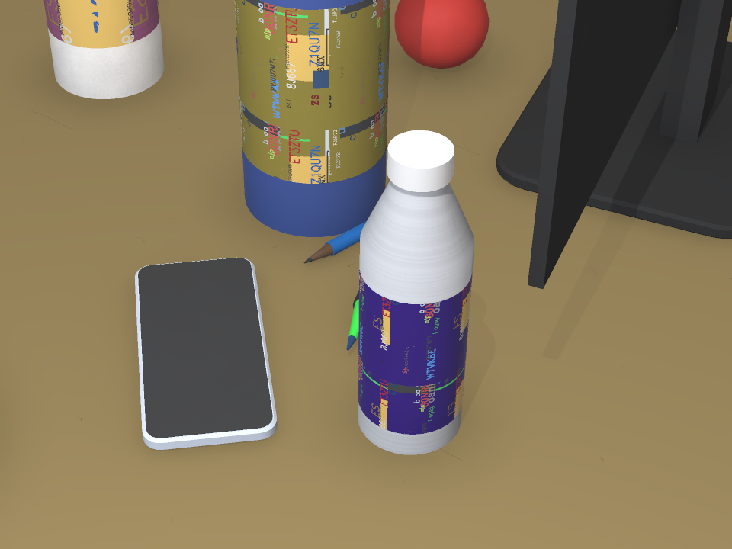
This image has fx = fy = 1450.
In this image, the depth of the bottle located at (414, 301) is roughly 67.3cm.
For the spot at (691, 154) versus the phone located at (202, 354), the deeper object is the spot at (691, 154).
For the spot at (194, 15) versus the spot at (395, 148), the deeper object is the spot at (194, 15).
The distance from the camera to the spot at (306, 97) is 81.1cm.
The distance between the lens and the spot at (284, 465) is 73.3cm.
